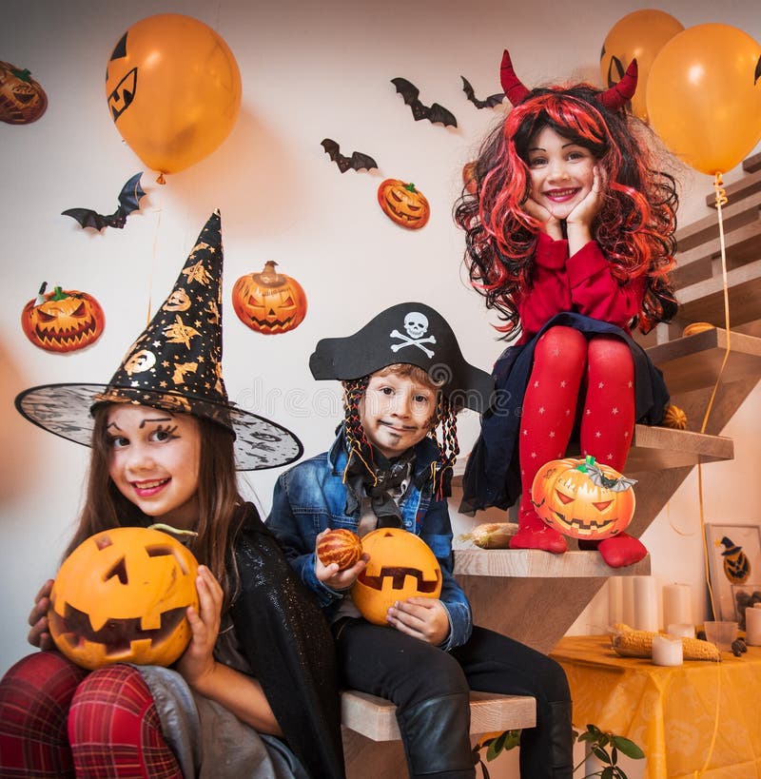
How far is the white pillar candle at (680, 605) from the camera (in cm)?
216.8
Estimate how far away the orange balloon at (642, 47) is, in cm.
209.0
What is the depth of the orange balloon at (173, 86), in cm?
147.8
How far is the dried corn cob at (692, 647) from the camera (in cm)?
182.6
